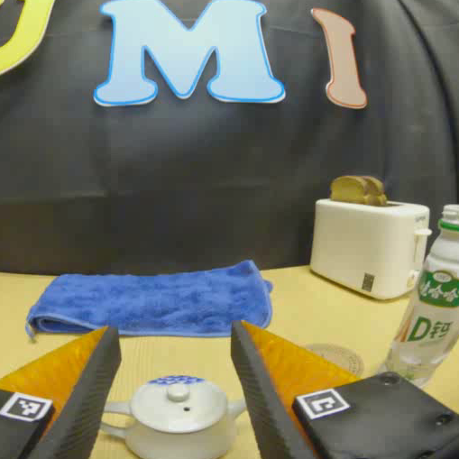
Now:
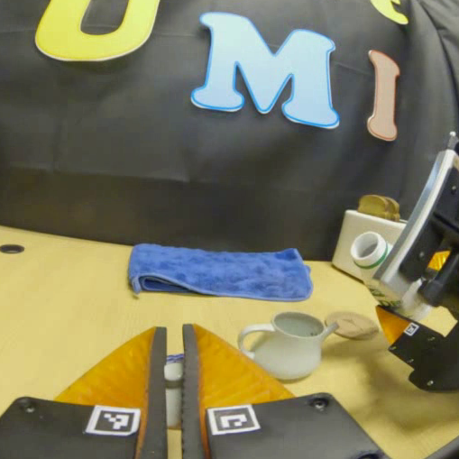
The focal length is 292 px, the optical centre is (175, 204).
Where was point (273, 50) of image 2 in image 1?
[188, 24]
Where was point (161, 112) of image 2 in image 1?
[66, 120]
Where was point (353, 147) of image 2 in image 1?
[313, 121]
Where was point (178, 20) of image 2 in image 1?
[78, 16]
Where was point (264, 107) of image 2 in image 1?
[184, 91]
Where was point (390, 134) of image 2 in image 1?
[359, 101]
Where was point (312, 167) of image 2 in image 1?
[261, 153]
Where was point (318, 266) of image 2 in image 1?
[291, 274]
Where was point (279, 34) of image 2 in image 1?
[196, 7]
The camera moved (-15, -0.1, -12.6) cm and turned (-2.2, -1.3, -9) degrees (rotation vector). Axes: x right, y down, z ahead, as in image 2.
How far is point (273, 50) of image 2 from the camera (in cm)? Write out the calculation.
Match in image 1: (188, 24)
Lens distortion: too large to triangulate
Depth ≈ 67.0 cm
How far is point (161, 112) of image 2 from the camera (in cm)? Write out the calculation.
Match in image 1: (66, 120)
Lens distortion: too large to triangulate
Depth ≈ 67.7 cm
